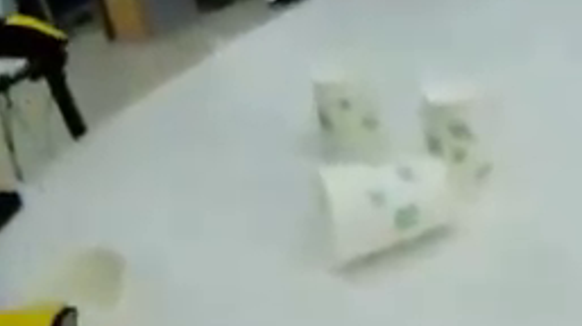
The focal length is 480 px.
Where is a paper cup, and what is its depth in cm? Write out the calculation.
Position in the image: (381, 209)
Opposite edges: (382, 166), (395, 245)
Size in the image = sqrt((395 - 382)**2 + (245 - 166)**2) = 80 px
True size ~ 5.3 cm
Distance = focal length * true size / size in the image = 480 * 5.3 / 80 = 31.8 cm
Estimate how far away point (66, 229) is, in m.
0.43
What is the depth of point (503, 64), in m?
0.56
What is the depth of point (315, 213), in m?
0.38
